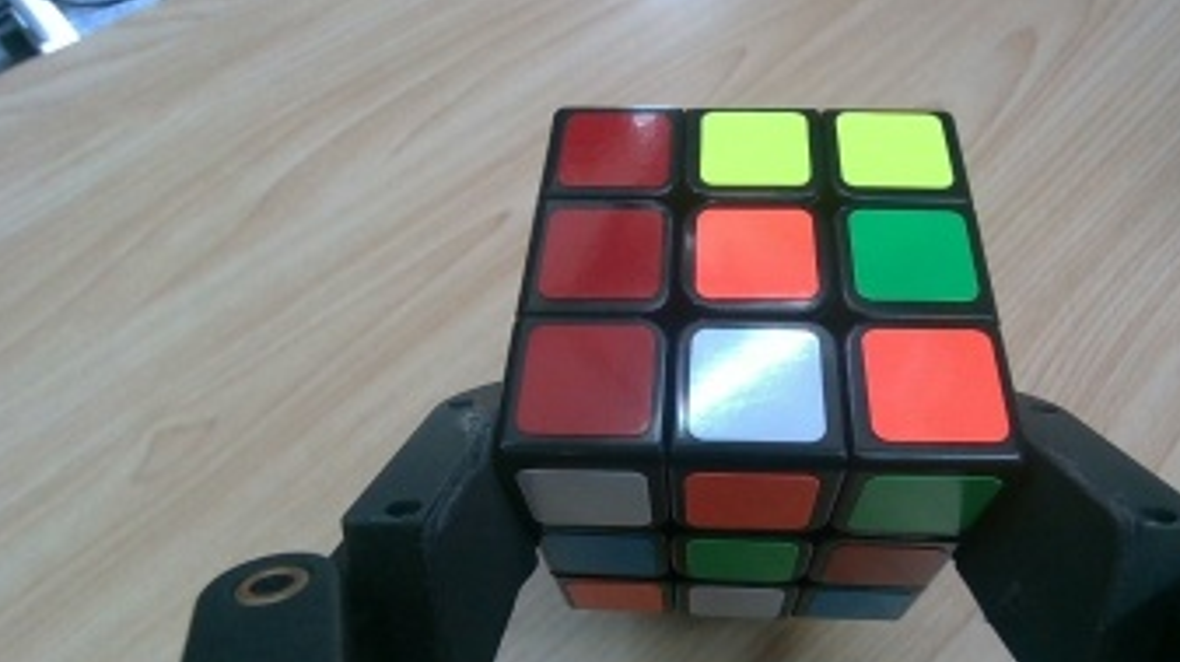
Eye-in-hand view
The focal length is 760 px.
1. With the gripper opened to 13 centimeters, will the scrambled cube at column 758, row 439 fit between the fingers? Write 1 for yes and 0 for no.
1
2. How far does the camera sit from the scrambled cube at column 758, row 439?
Roughly 8.0 centimeters from the viewpoint.
